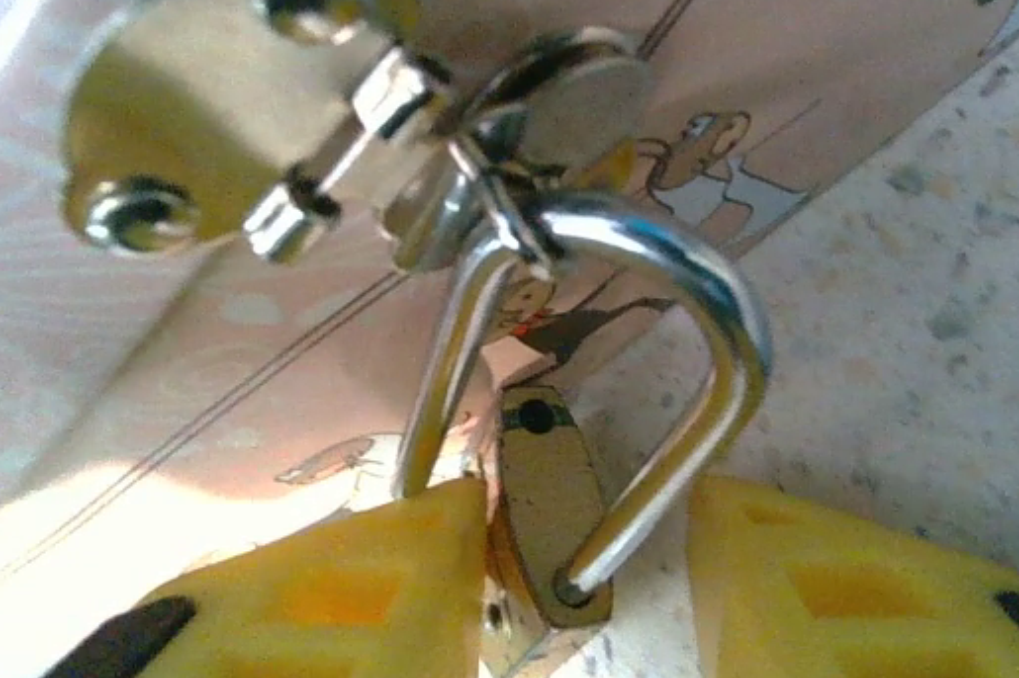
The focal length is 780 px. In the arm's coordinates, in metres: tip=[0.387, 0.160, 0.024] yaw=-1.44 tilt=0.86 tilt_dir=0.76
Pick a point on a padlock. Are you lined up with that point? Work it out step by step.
Padlock: at (545, 505)
Spot straight below the gripper: (588, 514)
Error right in the picture ≈ -0.003 m
Error up in the picture ≈ 0.002 m
Picture right, in the arm's axes = (cos(yaw), sin(yaw)) = (cos(-1.44), sin(-1.44)) = (0.130, -0.991)
Picture up, in the arm's axes = (-sin(yaw), cos(yaw)) = (0.991, 0.130)
Move = error right * picture right + error up * picture up = -0.003 * (0.130, -0.991) + 0.002 * (0.991, 0.130) = (0.002, 0.003) m
Goal = tip + move = (0.387, 0.160) + (0.002, 0.003) = (0.389, 0.163) m
Distance to move = sqrt(0.002^2 + 0.003^2) = 0.004 m
Lined up (within 0.02 m)? 0.004 < 0.02, so yes
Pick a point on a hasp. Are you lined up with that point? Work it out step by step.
Hasp: at (200, 82)
Spot straight below the gripper: (588, 514)
Error right in the picture ≈ 0.021 m, after correcting for the viewing angle (in raw pixels, the point is left of the landing spot)
Error up in the picture ≈ 0.030 m
Picture right, in the arm's axes = (cos(yaw), sin(yaw)) = (cos(-1.44), sin(-1.44)) = (0.130, -0.991)
Picture up, in the arm's axes = (-sin(yaw), cos(yaw)) = (0.991, 0.130)
Move = error right * picture right + error up * picture up = 0.021 * (0.130, -0.991) + 0.030 * (0.991, 0.130) = (0.032, -0.017) m
Goal = tip + move = (0.387, 0.160) + (0.032, -0.017) = (0.419, 0.143) m
Distance to move = sqrt(0.032^2 + (-0.017)^2) = 0.036 m
Lined up (within 0.02 m)? 0.036 >= 0.02, so no
